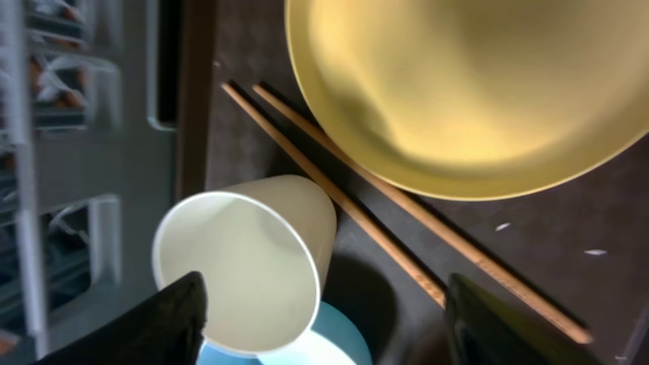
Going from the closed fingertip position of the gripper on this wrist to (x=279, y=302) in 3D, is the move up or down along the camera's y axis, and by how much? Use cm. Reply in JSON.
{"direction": "down", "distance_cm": 2.8}

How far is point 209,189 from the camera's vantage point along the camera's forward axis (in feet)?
0.75

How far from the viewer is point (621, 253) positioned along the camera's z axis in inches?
6.80

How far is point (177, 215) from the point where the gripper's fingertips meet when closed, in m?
0.09

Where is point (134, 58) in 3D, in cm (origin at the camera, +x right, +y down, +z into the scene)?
(-10.0, -6.6, 17.5)

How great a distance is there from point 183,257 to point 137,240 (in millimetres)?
66

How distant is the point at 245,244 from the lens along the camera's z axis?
0.648 ft

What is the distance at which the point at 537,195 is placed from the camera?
177 mm

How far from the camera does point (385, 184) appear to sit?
19.4cm

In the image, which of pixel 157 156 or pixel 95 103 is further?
pixel 157 156

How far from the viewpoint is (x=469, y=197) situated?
0.17 metres

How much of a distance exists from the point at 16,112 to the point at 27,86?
0.01 metres

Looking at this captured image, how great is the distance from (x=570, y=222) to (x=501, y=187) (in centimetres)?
4.7

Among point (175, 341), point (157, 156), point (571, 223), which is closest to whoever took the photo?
point (175, 341)

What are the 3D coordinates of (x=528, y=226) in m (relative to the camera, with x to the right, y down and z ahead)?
(0.115, 0.025, 0.182)

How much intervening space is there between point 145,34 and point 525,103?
205 mm

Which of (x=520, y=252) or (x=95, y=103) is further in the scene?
(x=520, y=252)

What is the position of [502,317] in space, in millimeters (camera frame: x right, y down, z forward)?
(37, 28, 67)

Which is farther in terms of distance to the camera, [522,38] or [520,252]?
[520,252]

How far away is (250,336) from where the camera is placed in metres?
0.15

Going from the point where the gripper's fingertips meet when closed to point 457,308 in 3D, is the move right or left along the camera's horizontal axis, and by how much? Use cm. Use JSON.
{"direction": "right", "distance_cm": 3.6}

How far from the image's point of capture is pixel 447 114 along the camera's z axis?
17.9 cm

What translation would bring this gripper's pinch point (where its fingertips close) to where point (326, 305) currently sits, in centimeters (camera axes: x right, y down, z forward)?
(0.3, 4.8, 12.2)

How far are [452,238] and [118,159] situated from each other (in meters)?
0.19

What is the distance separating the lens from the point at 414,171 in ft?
0.60

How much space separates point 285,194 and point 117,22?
0.394 ft

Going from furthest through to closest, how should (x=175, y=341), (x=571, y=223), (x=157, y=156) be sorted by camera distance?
(x=157, y=156), (x=571, y=223), (x=175, y=341)
